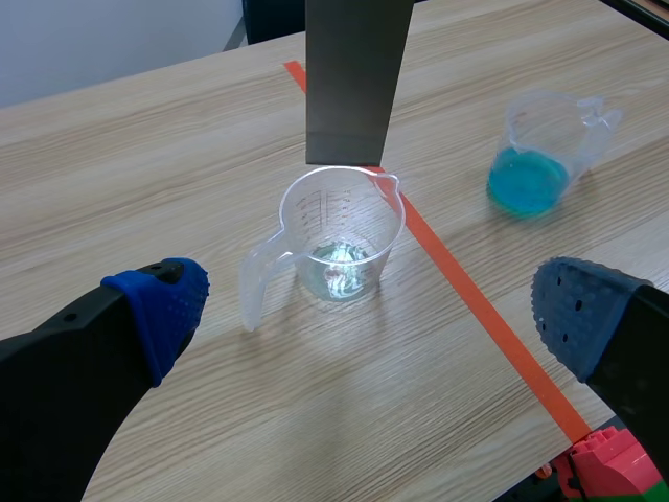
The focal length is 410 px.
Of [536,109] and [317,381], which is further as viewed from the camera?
[536,109]

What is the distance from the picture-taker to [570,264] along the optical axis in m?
0.096

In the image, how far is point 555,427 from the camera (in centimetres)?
31.0

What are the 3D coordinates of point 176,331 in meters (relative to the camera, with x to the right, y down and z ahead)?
(-0.038, 0.017, 0.095)

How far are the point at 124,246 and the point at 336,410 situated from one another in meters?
0.252

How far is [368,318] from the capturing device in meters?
0.356

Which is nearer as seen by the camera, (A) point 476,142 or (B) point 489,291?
(B) point 489,291

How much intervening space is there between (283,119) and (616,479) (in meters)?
0.457

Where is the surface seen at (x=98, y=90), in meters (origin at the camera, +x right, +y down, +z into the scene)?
(-0.305, -0.216, 0.519)

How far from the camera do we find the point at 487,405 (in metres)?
0.319

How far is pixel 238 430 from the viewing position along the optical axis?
0.305 m

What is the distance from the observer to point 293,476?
0.950 ft

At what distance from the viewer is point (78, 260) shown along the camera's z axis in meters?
0.381

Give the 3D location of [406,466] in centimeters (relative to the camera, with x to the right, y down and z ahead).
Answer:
(4.9, 15.0, 29.4)

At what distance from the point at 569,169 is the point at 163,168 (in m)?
0.408

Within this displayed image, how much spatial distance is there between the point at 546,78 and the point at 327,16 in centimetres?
53.5

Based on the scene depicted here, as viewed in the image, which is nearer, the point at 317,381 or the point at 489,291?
the point at 317,381

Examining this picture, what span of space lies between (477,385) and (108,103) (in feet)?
1.724

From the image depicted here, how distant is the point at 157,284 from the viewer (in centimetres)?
8.7

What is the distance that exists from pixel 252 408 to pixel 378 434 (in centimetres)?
9.8

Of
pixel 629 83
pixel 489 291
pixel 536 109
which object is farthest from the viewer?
pixel 629 83

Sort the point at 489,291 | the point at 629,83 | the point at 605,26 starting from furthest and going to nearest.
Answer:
1. the point at 605,26
2. the point at 629,83
3. the point at 489,291

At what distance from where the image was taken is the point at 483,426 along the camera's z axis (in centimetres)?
31.0
